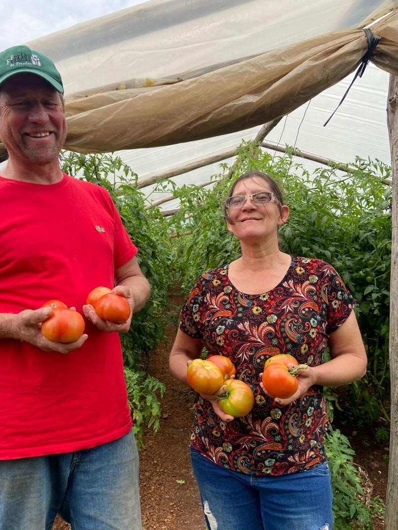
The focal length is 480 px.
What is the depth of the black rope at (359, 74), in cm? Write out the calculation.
Opposite edges: (366, 28), (325, 126)
Actual size: about 41.0 cm
Size in the image = sqrt((366 - 325)^2 + (126 - 28)^2) = 106 px
Depth = focal length * actual size / size in the image = 480 * 41.0 / 106 = 185.7 cm
